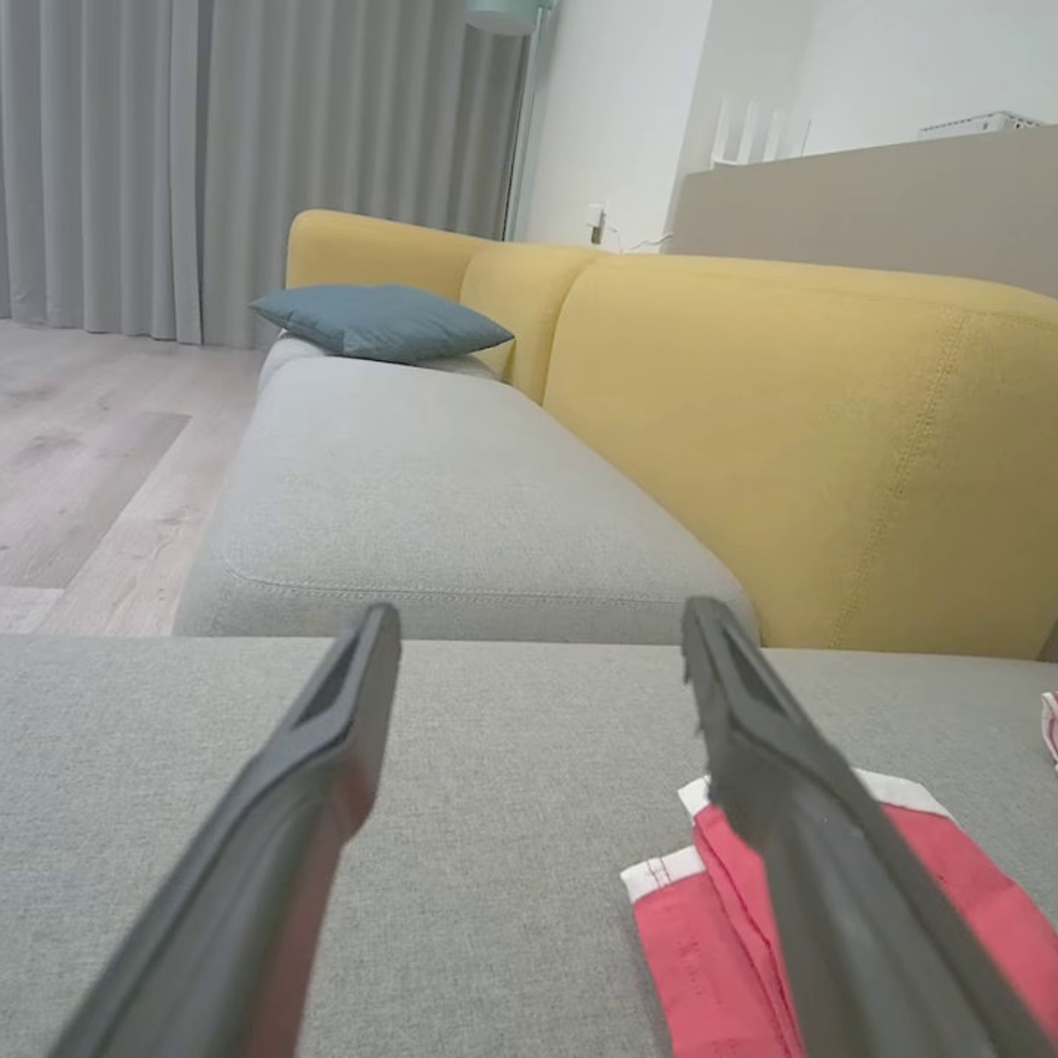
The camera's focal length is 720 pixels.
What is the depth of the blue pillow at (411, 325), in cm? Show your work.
Actual size ≈ 65.3 cm
Endpoints: (252, 305), (512, 339)
Apparent size = √((512 - 252)² + (339 - 305)²) = 262 px
Depth = focal length × actual size / apparent size = 720 × 65.3 / 262 = 179.5 cm
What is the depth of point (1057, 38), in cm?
110.6
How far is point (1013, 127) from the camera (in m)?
0.961
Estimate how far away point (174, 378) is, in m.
2.685
